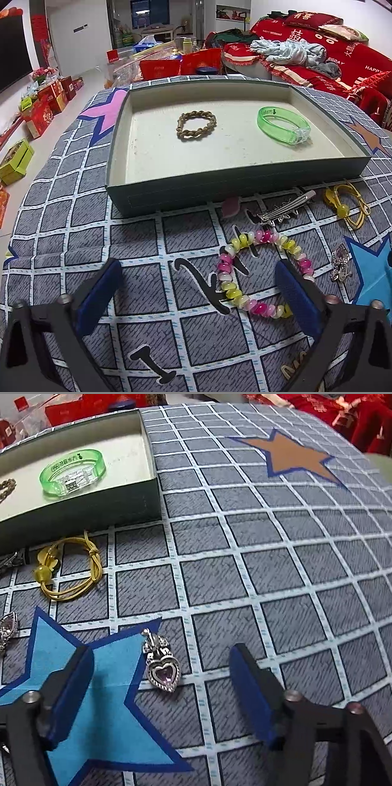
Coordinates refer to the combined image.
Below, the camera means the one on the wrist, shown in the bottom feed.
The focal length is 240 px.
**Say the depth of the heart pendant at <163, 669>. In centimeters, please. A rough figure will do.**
12 cm

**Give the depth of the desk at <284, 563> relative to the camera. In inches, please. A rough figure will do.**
6 in

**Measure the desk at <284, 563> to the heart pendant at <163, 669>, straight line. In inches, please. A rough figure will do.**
4 in

